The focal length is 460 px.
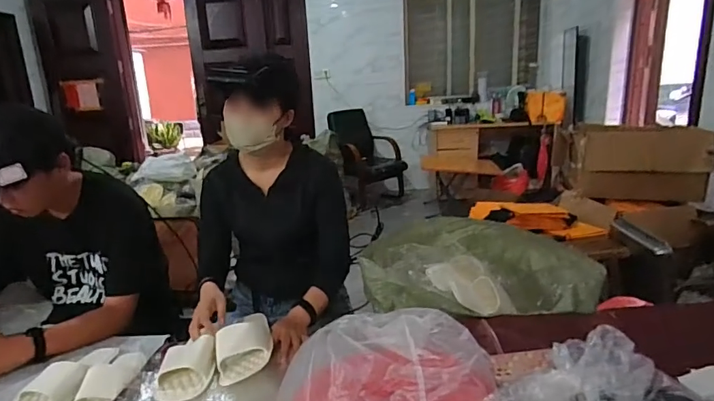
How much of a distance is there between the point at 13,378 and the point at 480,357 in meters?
0.960

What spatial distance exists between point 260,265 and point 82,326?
481mm

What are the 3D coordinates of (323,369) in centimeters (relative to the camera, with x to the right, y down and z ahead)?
(-5.2, 26.0, 69.9)

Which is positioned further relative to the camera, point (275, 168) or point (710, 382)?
point (275, 168)

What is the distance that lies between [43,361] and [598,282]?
141.2 cm

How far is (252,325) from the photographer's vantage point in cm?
99.4

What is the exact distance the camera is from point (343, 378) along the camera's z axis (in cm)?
68.3

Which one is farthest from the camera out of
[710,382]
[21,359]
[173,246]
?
[173,246]

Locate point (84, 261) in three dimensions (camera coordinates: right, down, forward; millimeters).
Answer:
(-808, 182, 1329)

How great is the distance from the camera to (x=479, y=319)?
114.0 cm

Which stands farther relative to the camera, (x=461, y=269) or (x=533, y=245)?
(x=533, y=245)

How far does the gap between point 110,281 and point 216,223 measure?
0.334 meters

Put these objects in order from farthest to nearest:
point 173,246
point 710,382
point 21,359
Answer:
point 173,246, point 21,359, point 710,382

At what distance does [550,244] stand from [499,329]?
41.1 cm

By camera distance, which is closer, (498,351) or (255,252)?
(498,351)

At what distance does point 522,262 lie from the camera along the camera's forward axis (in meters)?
1.439

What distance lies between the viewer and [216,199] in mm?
1298

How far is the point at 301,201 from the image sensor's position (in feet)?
4.138

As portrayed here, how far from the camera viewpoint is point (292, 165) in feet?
4.111

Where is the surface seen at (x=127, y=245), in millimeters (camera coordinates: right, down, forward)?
(-674, 132, 1320)

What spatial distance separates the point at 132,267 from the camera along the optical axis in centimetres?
133.3

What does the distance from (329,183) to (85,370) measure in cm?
71.0

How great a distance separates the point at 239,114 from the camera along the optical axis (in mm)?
1107
